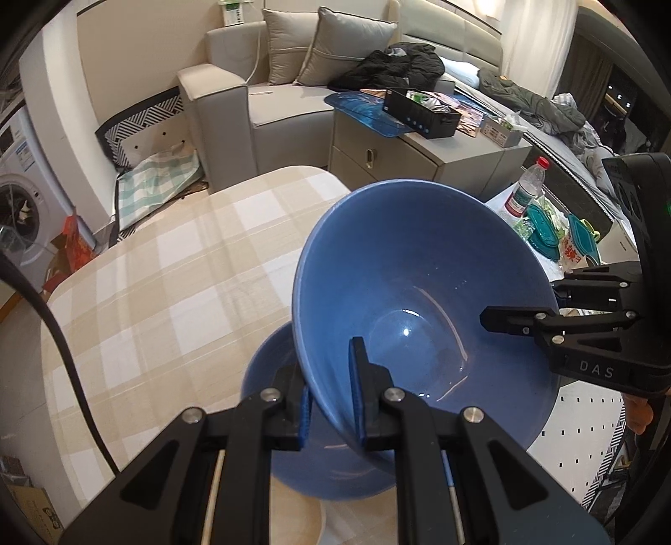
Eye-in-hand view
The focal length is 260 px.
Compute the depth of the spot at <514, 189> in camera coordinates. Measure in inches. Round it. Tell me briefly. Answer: The distance between the lens and the spot at <514, 189> is 22 in.
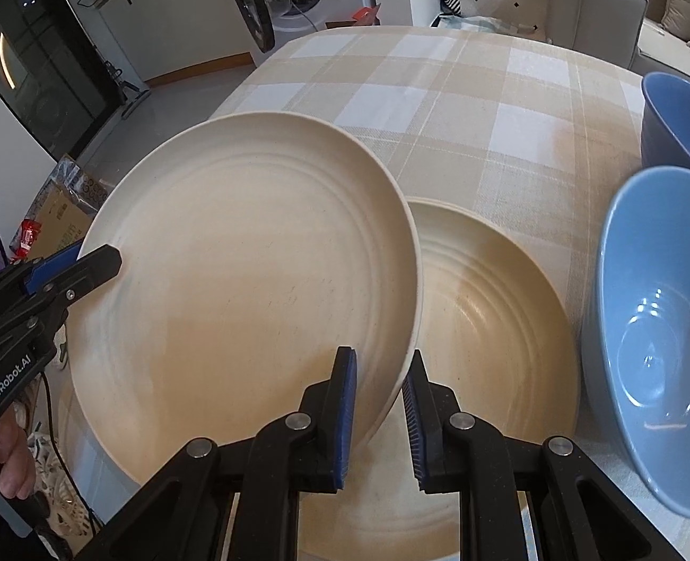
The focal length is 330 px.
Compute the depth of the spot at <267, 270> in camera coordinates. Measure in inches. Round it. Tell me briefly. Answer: The distance between the lens and the spot at <267, 270> is 6 in.
